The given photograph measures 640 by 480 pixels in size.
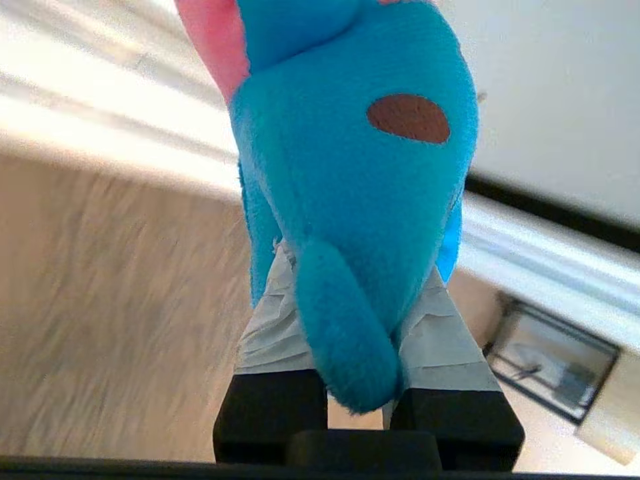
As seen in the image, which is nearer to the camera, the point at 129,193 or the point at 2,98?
the point at 2,98

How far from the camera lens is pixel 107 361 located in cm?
42.0

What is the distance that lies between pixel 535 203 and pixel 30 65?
38.4 centimetres

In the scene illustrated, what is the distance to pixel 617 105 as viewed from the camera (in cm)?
35.6

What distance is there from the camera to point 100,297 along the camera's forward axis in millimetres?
390

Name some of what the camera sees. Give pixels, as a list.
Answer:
- blue toy (347, 173)

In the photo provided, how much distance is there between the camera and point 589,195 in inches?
14.20

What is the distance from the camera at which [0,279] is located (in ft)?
1.035

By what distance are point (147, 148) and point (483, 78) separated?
31.8 centimetres

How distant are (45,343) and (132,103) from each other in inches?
8.85

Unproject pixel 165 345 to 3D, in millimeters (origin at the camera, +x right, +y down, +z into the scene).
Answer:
(-173, 118, 478)

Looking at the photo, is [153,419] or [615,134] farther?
[153,419]

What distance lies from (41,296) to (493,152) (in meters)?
0.417

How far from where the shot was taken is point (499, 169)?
40.8 centimetres

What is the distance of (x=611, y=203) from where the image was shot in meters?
0.351

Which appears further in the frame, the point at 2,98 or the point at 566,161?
the point at 566,161

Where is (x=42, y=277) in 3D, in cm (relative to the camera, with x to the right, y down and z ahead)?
(-22.4, 3.0, 34.1)

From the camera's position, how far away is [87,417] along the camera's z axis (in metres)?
0.424
